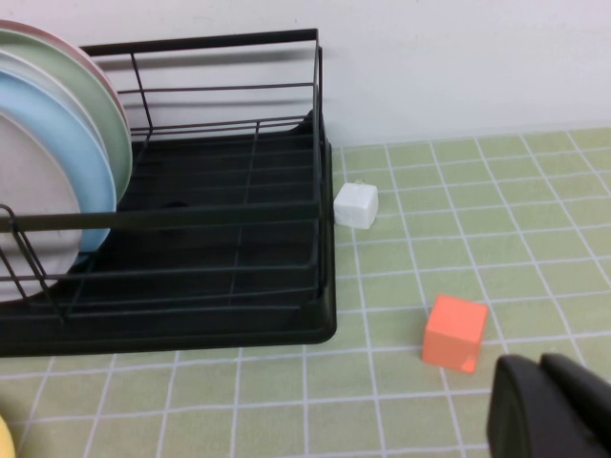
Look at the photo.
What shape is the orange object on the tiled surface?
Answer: A cube
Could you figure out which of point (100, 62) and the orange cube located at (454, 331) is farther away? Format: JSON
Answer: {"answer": "point (100, 62)"}
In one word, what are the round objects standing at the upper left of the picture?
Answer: Plates
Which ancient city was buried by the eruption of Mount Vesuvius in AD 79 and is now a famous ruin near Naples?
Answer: Pompeii
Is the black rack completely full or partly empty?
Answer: Partly empty
